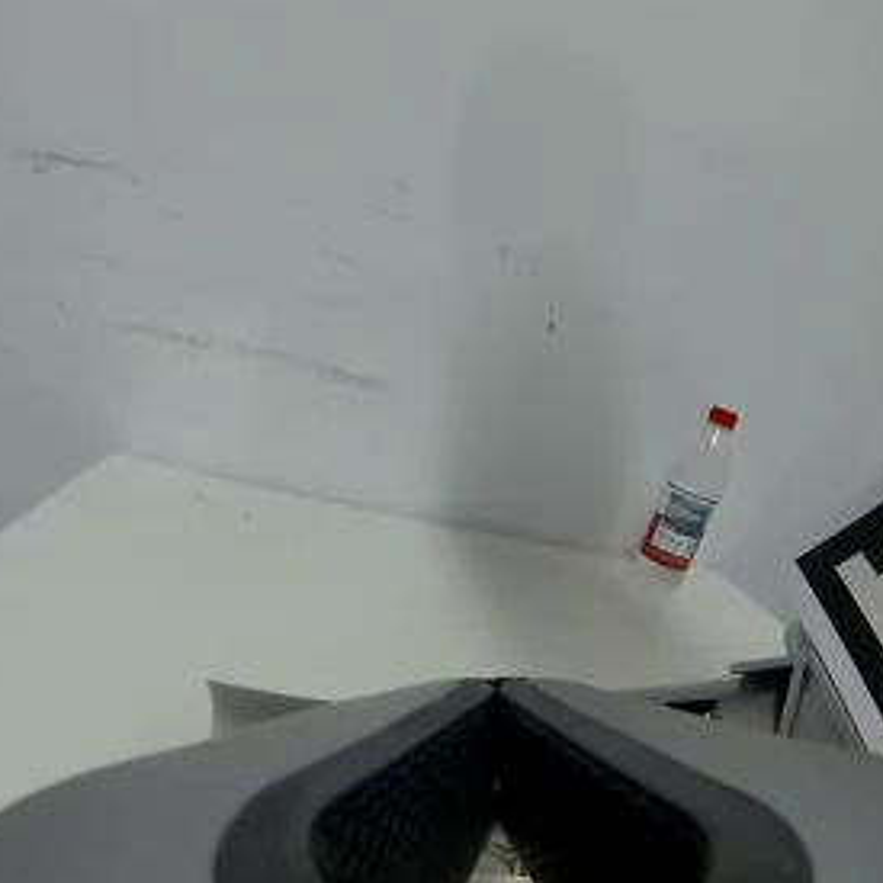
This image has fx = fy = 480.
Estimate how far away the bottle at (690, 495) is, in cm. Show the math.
Actual span ≈ 20.3 cm
Opposite edges: (660, 568), (727, 408)
Apparent span = √((727 - 660)² + (568 - 408)²) = 173 px
Distance from the camera = focal length × actual span / apparent span = 480 × 20.3 / 173 = 56.3 cm
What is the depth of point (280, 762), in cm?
6.6
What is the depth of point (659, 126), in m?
0.535
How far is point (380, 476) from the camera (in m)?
0.546
